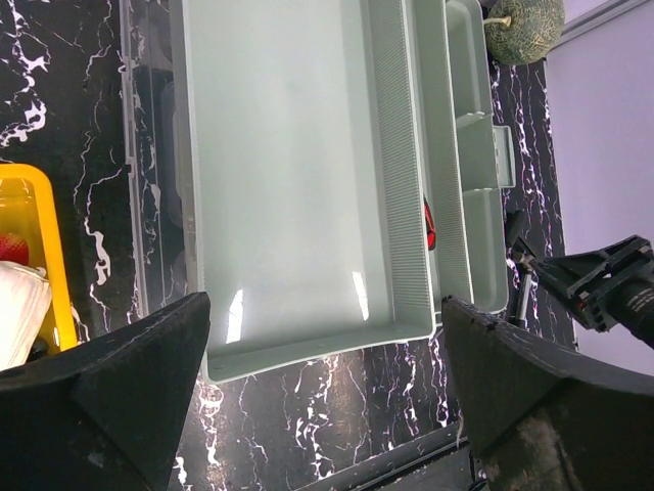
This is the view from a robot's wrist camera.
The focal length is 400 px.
Length of the straight line joining point (x=492, y=30) and point (x=507, y=65)?
(A) 10.6 cm
(B) 7.4 cm
(A) 10.6 cm
How distant is point (x=91, y=307) from point (x=164, y=274)?
(A) 7.4 cm
(B) 4.1 cm
(A) 7.4 cm
distance camera point (x=202, y=109)
(A) 25.8 cm
(B) 13.2 cm
(A) 25.8 cm
Guess how far point (x=164, y=274) is from the lens.
(A) 42.1 cm
(B) 84.1 cm
(A) 42.1 cm
Is point (x=117, y=300) nearer than 30 cm to the camera or not?
(A) No
(B) Yes
(A) No
Which is farther out, point (x=86, y=299) or point (x=507, y=65)?
(A) point (x=86, y=299)
(B) point (x=507, y=65)
(B) point (x=507, y=65)
distance camera point (x=492, y=30)
(A) 39.7 cm
(B) 110.0 cm
(C) 23.8 cm
(D) 66.1 cm
(D) 66.1 cm
How far off is point (x=91, y=307) from whoever took this picture?
(A) 38.6 cm
(B) 64.1 cm
(A) 38.6 cm
